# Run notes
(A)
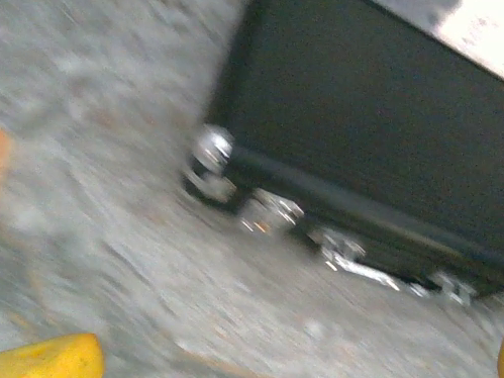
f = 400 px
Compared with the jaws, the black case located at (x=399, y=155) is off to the right.
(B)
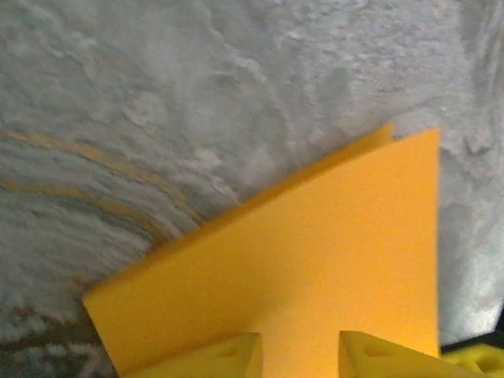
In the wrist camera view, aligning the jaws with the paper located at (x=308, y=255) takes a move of 0.2 cm right and 1.7 cm up.
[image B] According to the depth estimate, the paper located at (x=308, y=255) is 10.0 cm from the camera.
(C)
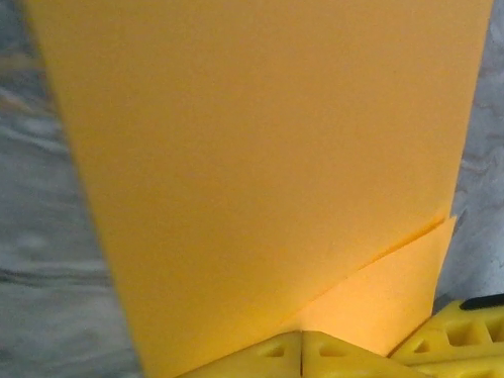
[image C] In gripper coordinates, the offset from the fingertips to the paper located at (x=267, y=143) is 0.6 cm left, 5.2 cm up and 0.2 cm back.
